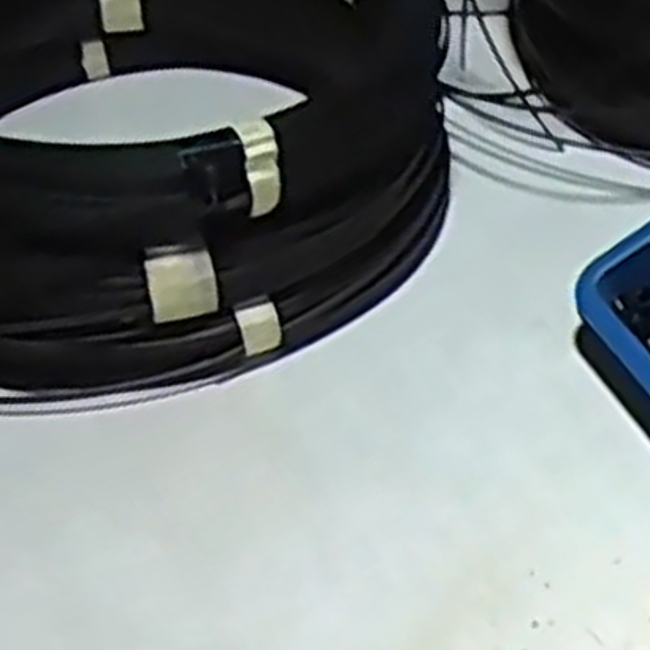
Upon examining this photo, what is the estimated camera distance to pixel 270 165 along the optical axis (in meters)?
0.476

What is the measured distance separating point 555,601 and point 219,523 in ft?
0.426

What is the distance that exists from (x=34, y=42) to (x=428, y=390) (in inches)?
12.27

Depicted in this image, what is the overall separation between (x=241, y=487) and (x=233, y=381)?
6.4 centimetres

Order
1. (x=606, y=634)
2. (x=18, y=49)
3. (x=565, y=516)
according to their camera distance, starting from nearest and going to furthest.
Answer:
1. (x=606, y=634)
2. (x=565, y=516)
3. (x=18, y=49)

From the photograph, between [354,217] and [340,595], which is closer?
[340,595]

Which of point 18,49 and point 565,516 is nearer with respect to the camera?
point 565,516

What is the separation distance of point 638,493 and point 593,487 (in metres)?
0.017

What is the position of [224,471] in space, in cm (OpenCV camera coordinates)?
(-4.0, 5.8, 48.8)

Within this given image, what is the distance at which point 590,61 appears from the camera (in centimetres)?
55.8

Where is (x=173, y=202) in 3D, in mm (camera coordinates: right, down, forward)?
(-56, -45, 470)

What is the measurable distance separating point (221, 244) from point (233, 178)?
3.2 cm

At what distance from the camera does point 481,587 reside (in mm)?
429

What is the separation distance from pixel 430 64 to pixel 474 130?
9.9 cm

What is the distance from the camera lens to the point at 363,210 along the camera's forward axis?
20.61 inches

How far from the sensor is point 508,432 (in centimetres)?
48.7

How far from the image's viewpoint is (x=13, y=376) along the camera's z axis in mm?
519

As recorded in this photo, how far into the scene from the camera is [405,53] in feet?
1.728

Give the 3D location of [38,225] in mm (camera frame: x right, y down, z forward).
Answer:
(-109, -38, 487)

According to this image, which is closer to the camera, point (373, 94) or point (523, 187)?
point (373, 94)

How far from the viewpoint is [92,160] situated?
0.469m

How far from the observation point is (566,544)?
444mm

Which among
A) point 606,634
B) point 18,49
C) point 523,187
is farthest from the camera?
point 18,49
